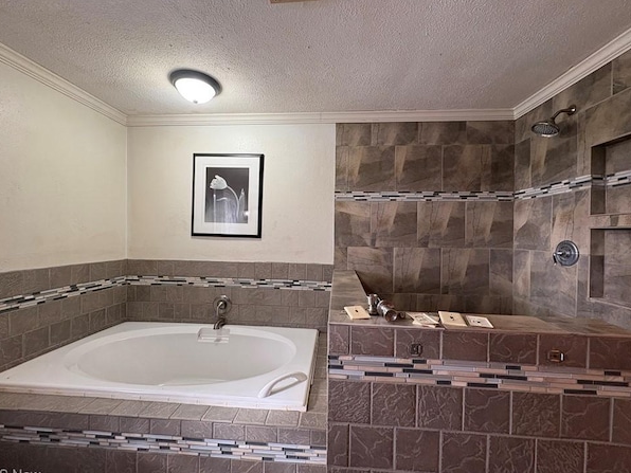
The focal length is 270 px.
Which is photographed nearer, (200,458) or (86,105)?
(200,458)

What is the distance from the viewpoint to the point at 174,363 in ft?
6.88

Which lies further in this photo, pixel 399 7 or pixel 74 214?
pixel 74 214

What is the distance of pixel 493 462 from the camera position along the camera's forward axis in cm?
95

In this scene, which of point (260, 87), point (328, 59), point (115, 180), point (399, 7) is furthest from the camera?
point (115, 180)

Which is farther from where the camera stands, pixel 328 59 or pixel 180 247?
pixel 180 247

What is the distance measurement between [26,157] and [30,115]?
0.24 metres

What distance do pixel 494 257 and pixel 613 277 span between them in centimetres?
76

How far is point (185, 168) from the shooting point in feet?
7.38

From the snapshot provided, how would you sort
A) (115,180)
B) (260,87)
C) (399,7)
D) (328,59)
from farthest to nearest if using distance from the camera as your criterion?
(115,180) > (260,87) > (328,59) > (399,7)

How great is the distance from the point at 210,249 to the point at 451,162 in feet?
6.65

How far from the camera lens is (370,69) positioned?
1.52 m

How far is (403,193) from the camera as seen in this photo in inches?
83.5

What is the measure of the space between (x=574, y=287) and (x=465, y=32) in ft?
4.68

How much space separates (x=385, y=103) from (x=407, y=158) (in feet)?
1.42

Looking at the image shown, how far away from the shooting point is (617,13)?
1.12 metres

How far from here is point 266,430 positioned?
1.15m

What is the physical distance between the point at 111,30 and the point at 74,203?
3.80 ft

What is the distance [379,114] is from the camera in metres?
2.09

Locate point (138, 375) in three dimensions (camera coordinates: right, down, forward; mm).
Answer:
(-1285, 1004, 1983)

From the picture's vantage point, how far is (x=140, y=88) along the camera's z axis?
70.4 inches

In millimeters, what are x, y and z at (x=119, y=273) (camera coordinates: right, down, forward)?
(-1591, 300, 2215)

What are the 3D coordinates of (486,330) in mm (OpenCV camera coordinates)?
(577, 318, 929)
